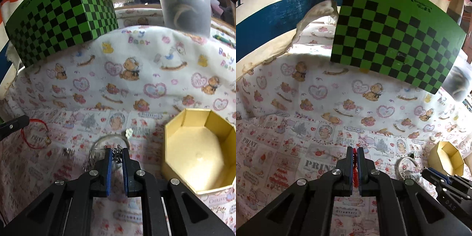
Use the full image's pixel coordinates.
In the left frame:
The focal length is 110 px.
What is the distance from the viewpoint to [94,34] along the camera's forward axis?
0.349ft

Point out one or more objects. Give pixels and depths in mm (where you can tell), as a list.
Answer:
- silver bangle (112,139)
- open yellow octagonal box (204,151): 126 mm

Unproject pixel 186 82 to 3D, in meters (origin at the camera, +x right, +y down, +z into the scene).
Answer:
(0.102, -0.054, 0.138)

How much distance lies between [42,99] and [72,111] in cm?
11.7

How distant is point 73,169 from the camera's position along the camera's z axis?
149 millimetres

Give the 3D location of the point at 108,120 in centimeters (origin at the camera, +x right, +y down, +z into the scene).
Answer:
(-1.7, 0.5, 20.6)

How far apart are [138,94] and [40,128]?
0.235 meters

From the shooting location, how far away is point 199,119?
14.8cm

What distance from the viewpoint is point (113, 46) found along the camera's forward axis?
0.129 meters

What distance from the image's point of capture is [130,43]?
0.120 metres

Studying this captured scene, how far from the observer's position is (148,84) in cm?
16.0

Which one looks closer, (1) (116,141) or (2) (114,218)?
(2) (114,218)

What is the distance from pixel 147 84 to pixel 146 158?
109mm

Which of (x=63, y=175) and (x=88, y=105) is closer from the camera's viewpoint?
(x=63, y=175)

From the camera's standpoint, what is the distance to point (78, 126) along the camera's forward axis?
0.681 feet

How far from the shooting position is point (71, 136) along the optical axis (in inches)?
7.64

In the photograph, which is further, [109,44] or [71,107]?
[71,107]

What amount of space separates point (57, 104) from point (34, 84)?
8.7 centimetres
